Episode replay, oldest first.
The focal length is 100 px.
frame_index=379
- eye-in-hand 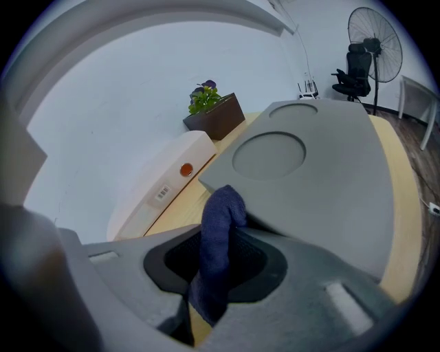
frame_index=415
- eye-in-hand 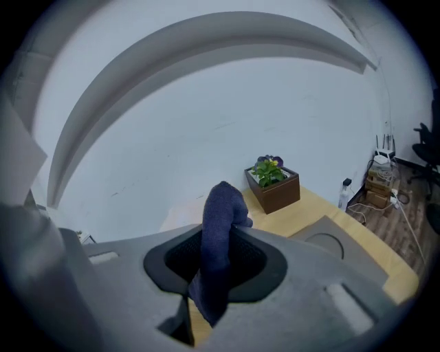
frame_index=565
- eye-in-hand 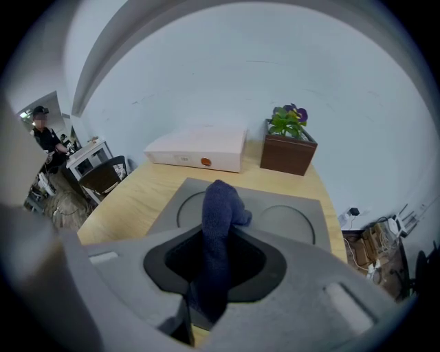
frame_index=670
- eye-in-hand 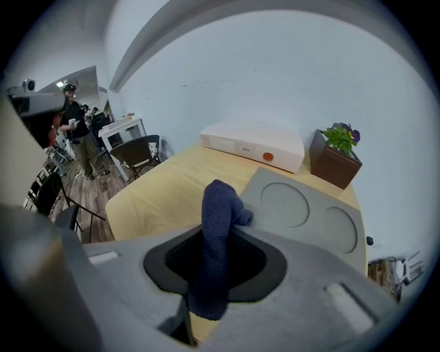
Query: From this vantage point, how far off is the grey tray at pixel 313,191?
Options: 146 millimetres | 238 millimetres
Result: 146 millimetres
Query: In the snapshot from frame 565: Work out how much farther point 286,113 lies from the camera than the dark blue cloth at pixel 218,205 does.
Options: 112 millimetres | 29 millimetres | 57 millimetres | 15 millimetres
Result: 112 millimetres
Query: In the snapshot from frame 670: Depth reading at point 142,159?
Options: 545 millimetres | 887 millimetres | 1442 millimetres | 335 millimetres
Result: 887 millimetres
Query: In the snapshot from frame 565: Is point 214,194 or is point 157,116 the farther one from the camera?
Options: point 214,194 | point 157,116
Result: point 157,116
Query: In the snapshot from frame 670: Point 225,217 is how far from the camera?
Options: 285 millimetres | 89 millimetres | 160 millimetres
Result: 89 millimetres
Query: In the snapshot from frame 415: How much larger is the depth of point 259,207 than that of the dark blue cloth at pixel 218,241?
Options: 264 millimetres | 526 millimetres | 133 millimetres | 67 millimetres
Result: 264 millimetres
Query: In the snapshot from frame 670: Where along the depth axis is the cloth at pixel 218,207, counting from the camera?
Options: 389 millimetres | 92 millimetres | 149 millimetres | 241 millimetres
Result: 92 millimetres
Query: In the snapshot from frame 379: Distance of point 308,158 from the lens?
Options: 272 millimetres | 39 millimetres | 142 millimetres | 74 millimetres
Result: 74 millimetres
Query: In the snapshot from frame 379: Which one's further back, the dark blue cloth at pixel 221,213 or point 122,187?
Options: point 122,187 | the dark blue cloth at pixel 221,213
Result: point 122,187
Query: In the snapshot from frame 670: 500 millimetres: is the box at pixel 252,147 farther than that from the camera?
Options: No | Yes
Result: No
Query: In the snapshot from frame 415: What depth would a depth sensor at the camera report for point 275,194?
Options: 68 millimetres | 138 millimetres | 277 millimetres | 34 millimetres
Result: 277 millimetres
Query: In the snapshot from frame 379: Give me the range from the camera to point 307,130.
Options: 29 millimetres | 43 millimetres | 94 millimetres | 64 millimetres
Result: 94 millimetres
